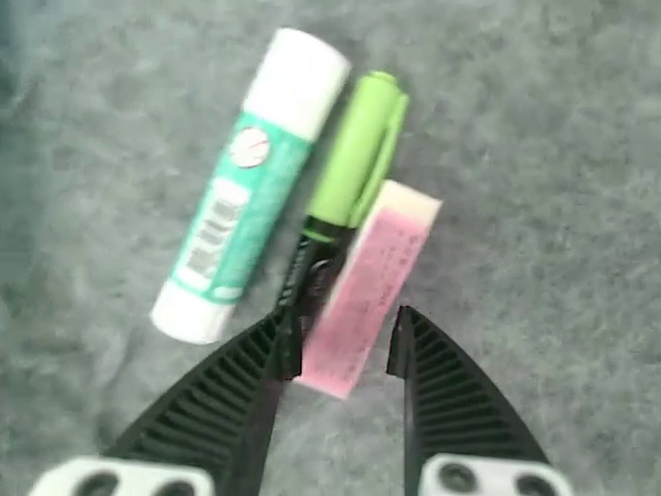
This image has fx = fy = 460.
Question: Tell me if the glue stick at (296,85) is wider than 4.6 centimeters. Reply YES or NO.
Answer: NO

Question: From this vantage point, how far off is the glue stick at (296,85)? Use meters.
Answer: 0.118 meters

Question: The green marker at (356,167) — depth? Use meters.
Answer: 0.124 meters

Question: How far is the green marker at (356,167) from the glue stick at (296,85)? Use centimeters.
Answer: 2.6 centimeters

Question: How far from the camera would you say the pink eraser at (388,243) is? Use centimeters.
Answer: 12.3 centimeters

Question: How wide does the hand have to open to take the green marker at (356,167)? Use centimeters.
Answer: 1.5 centimeters

